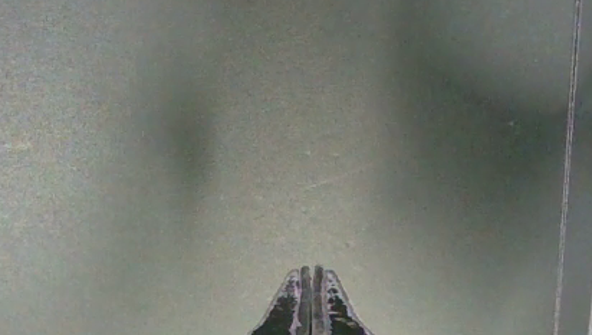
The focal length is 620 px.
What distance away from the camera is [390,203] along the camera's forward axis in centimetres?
22.9

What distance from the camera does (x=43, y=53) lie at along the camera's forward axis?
191 mm

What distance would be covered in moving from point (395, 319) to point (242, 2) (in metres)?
0.132

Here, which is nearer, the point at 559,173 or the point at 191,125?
the point at 191,125

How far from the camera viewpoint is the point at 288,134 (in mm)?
214

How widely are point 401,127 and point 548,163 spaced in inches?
2.57

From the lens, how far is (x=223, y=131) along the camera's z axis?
20.9 cm

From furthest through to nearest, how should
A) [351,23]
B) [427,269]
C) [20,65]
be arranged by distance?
[427,269]
[351,23]
[20,65]

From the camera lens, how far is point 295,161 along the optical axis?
8.55 inches

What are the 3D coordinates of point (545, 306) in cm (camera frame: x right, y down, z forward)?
(10.7, 6.0, 25.8)

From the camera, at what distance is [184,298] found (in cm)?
21.9

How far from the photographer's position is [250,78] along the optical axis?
207 mm

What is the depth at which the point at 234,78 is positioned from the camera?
20.5cm

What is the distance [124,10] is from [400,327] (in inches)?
6.03

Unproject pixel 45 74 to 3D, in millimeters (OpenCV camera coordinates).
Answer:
(-75, -28, 192)

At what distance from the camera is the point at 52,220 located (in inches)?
7.98

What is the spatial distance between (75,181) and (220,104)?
0.053m

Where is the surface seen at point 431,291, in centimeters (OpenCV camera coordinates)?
(5.4, 4.9, 24.3)

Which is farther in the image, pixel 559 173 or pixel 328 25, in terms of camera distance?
pixel 559 173

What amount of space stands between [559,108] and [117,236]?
170mm

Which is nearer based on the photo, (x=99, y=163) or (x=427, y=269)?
(x=99, y=163)

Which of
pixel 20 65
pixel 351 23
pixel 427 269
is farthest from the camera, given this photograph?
pixel 427 269

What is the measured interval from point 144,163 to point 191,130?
19 millimetres
